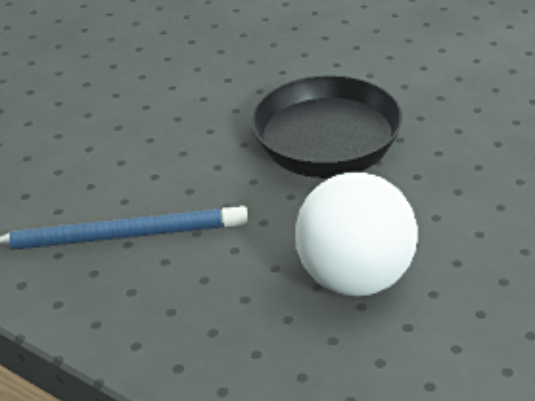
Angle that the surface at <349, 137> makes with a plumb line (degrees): 90
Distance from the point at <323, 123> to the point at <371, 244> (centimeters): 15.3
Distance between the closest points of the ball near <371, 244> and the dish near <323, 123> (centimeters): 4.5
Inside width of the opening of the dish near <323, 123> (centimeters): 8.2
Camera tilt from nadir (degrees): 50
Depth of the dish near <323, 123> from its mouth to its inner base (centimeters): 1.2
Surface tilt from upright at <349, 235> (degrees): 40
